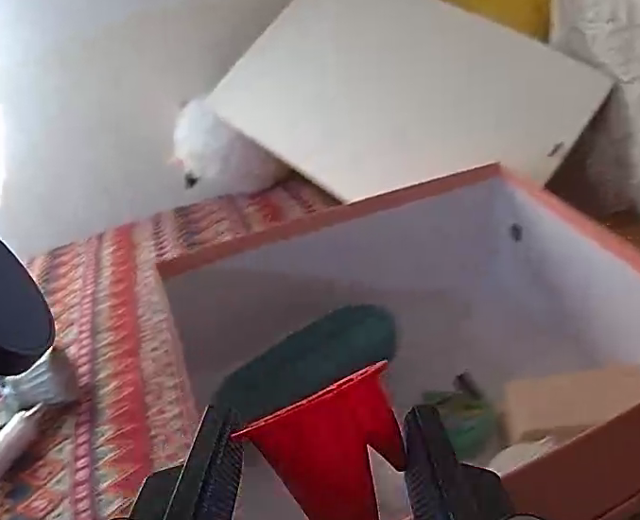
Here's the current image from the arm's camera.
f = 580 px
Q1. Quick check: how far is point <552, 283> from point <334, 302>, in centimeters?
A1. 20.6

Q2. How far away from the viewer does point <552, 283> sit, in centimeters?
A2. 50.6

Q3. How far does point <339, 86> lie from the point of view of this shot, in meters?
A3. 0.772

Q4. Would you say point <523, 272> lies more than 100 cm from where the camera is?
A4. No.

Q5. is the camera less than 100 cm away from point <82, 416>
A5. Yes.

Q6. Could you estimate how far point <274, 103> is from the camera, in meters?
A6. 0.812

